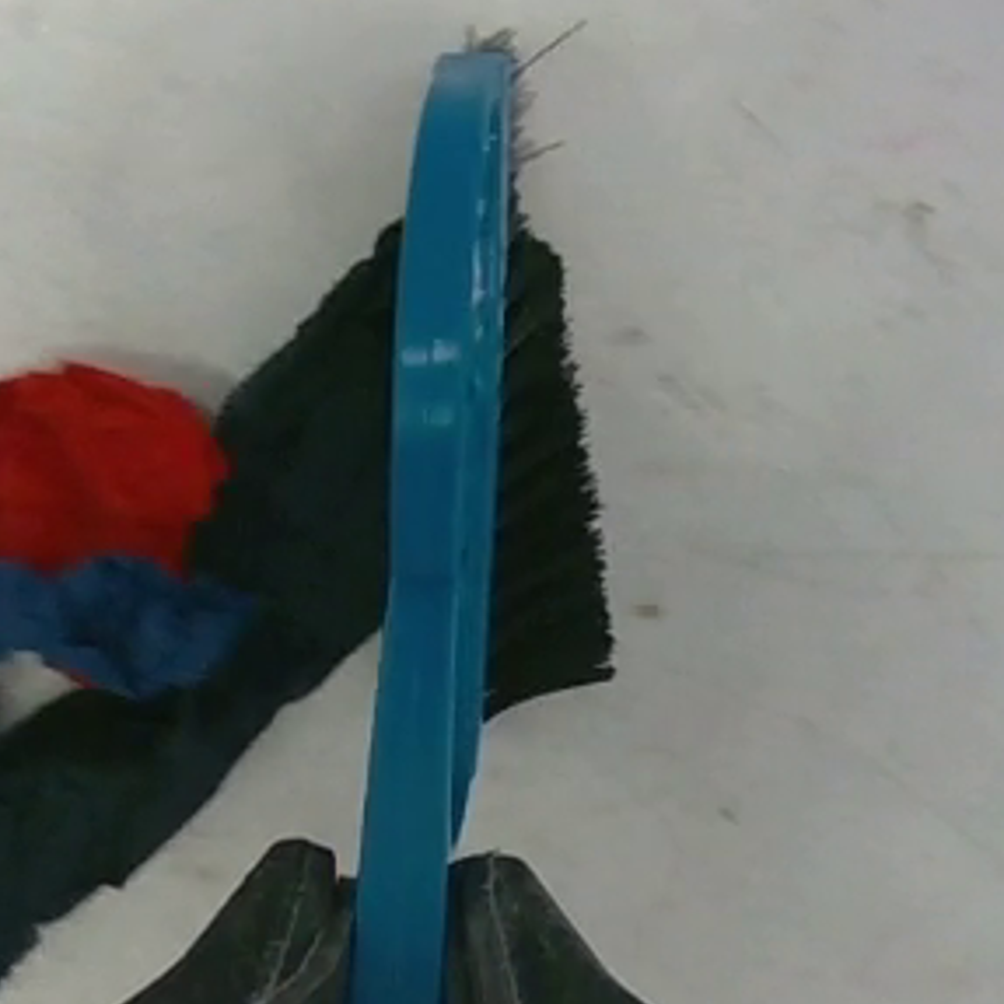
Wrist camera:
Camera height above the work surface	23.0 cm
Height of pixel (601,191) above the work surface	0.0 cm
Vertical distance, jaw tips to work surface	10.1 cm
